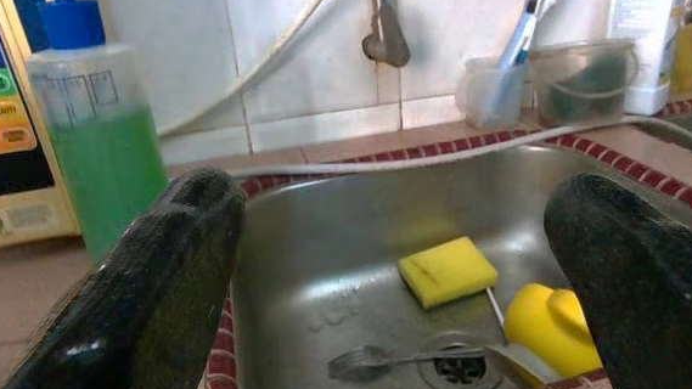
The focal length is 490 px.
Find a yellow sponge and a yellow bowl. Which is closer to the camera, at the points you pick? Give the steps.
Yellow sponge: at (449, 271), depth ~ 55.5 cm
Yellow bowl: at (544, 319), depth ~ 37.6 cm
Compare the depths: 37.6 < 55.5
Closer to the camera: yellow bowl
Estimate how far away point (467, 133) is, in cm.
60.1
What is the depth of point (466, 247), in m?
0.58
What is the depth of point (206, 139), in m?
0.56
